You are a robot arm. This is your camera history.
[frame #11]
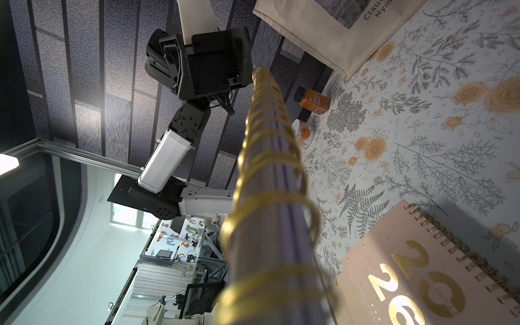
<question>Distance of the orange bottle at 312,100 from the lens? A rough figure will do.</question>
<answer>0.54m</answer>
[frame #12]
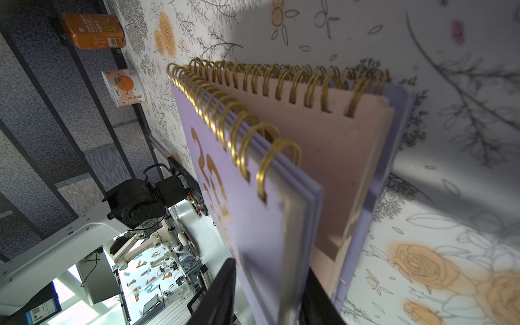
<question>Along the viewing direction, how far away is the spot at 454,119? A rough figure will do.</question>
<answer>0.07m</answer>
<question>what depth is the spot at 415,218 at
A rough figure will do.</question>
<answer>0.10m</answer>
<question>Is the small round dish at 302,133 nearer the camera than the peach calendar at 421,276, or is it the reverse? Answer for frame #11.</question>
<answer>the peach calendar</answer>
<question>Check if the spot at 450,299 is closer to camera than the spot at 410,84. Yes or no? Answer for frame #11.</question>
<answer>yes</answer>
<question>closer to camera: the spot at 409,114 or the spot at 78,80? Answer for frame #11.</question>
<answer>the spot at 409,114</answer>
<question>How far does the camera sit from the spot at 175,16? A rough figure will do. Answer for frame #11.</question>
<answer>0.55m</answer>
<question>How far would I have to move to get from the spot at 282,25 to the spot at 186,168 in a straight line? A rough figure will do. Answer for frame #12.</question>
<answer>0.37m</answer>
